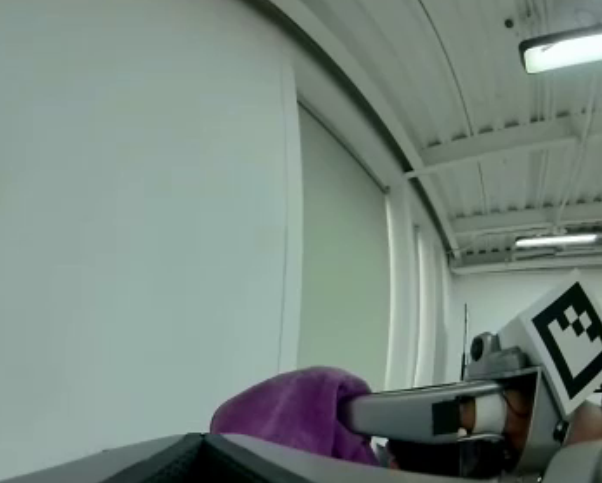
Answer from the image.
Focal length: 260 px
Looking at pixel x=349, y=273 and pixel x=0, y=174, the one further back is pixel x=349, y=273.
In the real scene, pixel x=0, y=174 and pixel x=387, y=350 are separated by 103 inches, point to point.
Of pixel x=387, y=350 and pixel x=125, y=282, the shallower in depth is pixel x=125, y=282.
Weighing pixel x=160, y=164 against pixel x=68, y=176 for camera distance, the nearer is pixel x=68, y=176.
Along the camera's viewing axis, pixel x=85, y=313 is 15 inches out.
